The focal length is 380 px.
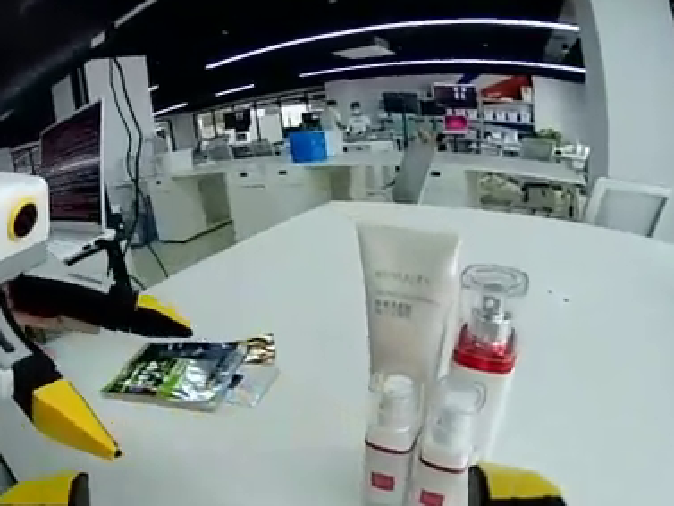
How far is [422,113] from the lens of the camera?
4993mm

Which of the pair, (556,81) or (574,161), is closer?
(574,161)

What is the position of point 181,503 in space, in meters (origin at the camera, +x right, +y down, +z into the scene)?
(-0.114, 0.189, 0.221)

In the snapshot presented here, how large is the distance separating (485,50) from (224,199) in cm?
439.4

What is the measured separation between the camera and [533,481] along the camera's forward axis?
0.078 m

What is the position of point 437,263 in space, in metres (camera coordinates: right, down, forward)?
(0.054, 0.005, 0.199)

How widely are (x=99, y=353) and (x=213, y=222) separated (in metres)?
3.457

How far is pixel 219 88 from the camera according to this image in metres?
5.226

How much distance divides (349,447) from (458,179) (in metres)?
2.216

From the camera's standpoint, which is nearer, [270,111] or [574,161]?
[574,161]

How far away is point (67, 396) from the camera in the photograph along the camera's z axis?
12.9cm

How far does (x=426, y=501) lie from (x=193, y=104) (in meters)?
5.994

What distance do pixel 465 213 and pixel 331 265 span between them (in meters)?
0.532

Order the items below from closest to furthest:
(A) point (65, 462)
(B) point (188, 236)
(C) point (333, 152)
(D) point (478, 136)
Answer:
(A) point (65, 462) → (C) point (333, 152) → (B) point (188, 236) → (D) point (478, 136)

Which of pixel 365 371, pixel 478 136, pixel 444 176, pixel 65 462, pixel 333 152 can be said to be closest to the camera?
pixel 65 462

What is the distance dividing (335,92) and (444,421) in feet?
19.953

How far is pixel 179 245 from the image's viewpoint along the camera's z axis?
3.409 meters

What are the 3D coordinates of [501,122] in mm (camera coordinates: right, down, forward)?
(2407, -1929, 4856)

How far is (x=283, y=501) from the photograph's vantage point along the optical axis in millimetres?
229

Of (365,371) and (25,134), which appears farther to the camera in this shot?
(25,134)

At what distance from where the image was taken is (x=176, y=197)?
3.368 m

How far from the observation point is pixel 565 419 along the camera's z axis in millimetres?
282

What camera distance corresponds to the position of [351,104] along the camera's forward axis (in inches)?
222.24
